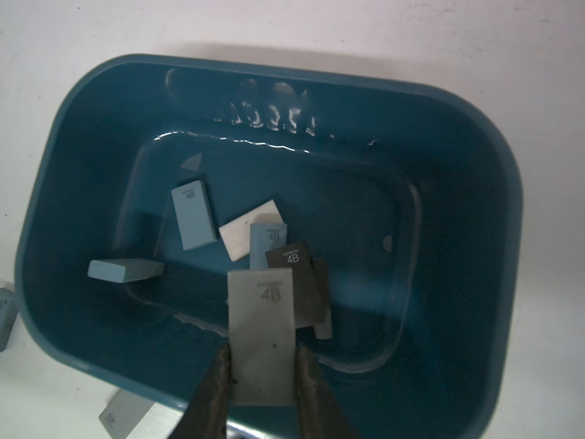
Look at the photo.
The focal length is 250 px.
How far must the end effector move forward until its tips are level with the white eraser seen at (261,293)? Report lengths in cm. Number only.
0.7
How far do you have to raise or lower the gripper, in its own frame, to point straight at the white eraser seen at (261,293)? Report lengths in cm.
2.4 up
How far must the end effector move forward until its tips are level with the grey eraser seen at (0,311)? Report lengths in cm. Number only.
8.8
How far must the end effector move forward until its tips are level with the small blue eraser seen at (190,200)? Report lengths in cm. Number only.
10.9
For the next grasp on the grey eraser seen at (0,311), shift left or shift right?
left
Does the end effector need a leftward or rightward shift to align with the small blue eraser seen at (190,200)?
left
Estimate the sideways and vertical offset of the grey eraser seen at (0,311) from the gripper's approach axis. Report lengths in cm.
22.0 left, 7.0 down
